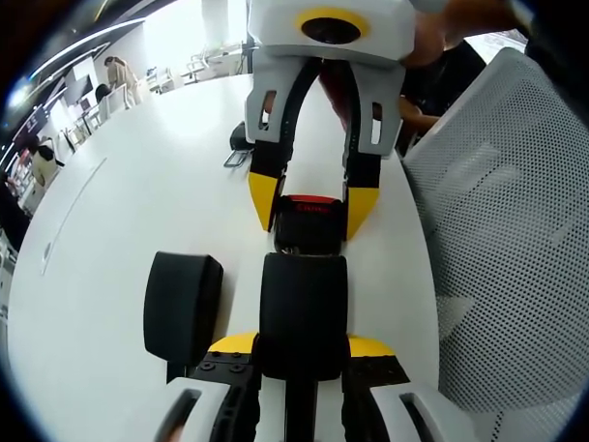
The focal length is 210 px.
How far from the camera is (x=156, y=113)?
14.43 inches

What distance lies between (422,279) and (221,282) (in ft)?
0.50

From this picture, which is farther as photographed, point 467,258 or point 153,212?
point 153,212

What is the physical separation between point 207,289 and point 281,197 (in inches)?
3.20

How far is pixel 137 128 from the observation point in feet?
1.07

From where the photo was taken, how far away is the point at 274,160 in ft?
0.41

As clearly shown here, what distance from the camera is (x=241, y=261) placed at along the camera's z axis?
144mm

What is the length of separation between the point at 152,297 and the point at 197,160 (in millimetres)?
172

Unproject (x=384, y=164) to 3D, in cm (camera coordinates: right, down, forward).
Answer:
(10.2, -6.5, 21.3)

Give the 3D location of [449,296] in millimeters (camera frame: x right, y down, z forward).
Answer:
(132, 62, 129)

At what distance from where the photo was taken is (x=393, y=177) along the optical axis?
0.20 metres

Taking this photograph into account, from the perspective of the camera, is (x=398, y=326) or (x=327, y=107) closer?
(x=398, y=326)

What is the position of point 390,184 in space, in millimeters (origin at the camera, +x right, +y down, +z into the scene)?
(98, -39, 194)

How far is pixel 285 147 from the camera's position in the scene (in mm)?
125

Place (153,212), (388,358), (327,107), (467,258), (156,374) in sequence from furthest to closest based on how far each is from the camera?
(327,107)
(153,212)
(467,258)
(156,374)
(388,358)

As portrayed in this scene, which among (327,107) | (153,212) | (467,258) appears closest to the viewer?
(467,258)

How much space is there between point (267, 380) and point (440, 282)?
0.524 feet

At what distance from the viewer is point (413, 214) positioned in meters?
0.17

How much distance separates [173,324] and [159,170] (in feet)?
0.66

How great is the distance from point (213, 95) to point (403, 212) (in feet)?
1.52

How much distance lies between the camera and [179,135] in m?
0.26

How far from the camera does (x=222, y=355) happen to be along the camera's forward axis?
0.238 feet

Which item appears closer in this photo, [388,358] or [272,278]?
[388,358]
